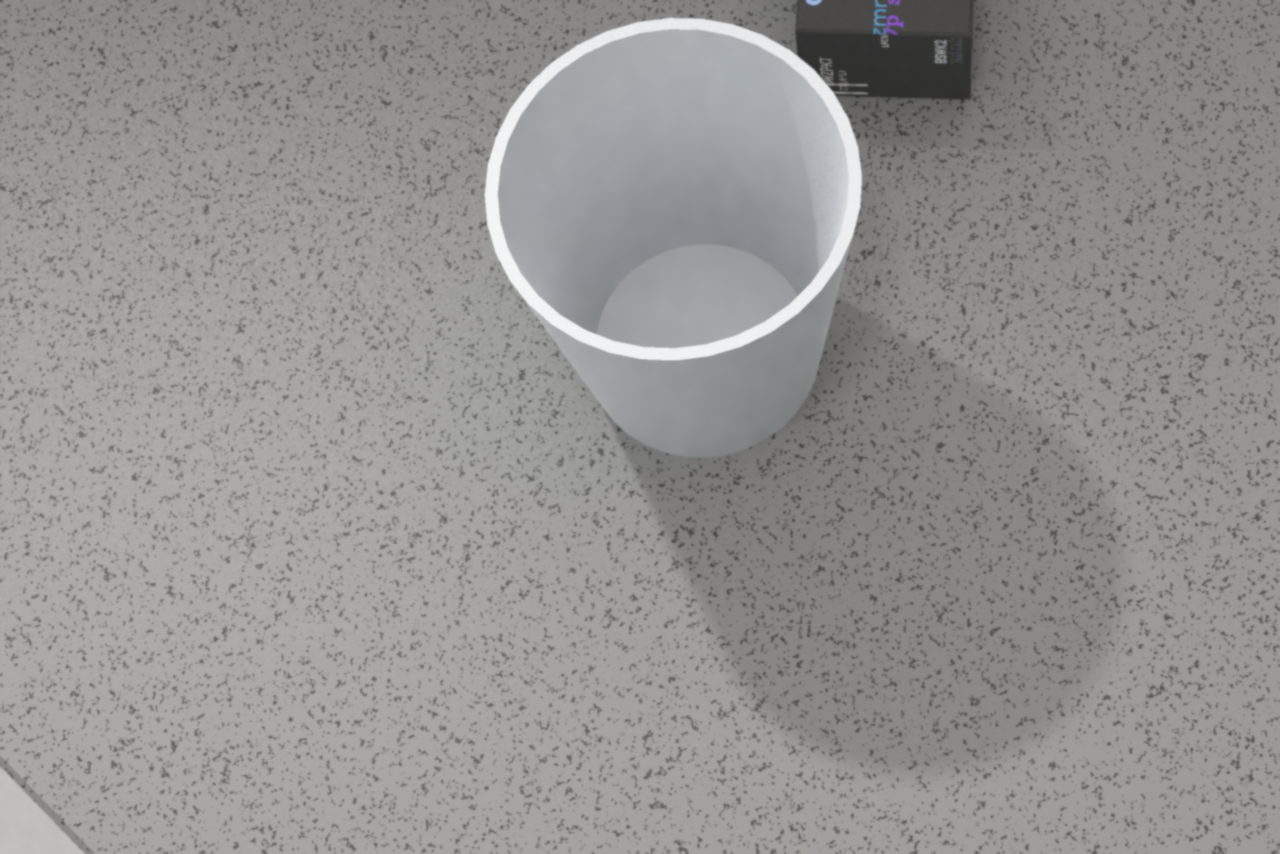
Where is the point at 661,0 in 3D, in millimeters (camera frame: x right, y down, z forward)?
(6, -121, 894)

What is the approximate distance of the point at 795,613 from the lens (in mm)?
825

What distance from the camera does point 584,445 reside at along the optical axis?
2.781 ft

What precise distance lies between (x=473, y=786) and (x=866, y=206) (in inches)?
7.57

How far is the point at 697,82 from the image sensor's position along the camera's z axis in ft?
2.606

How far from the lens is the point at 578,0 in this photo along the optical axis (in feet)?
2.942

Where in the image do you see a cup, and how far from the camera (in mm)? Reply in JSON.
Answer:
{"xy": [680, 225], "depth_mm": 852}

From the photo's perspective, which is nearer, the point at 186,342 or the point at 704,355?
the point at 704,355

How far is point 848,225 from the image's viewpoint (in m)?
0.752

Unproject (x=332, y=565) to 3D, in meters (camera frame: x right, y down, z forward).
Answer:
(-0.082, 0.037, 0.842)

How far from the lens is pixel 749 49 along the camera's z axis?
0.775 metres

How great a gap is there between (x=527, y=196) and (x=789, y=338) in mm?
78

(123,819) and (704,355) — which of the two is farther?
(123,819)

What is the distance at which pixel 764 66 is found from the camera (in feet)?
2.550

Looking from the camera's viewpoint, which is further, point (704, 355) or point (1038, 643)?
point (1038, 643)

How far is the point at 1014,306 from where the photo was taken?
0.851 meters

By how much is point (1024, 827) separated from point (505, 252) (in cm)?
19.8

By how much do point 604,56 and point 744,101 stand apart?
0.040 meters
